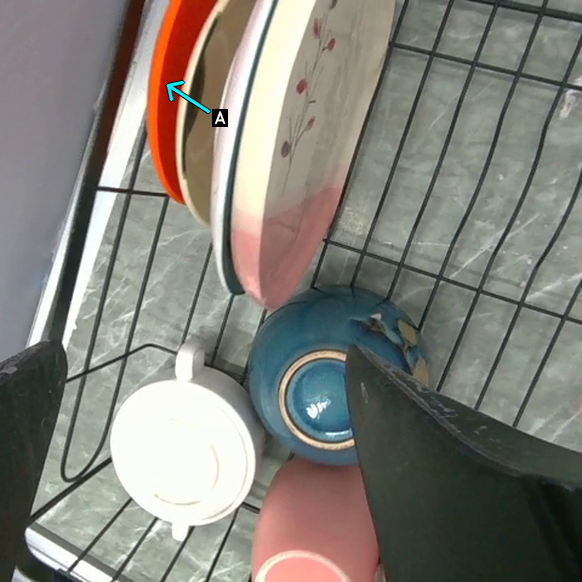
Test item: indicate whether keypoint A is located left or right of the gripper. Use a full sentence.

To grasp keypoint A, the jaws have to slide left.

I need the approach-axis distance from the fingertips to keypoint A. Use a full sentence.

Along the gripper's pointing direction, keypoint A lies ahead of the fingertips by 6.3 inches.

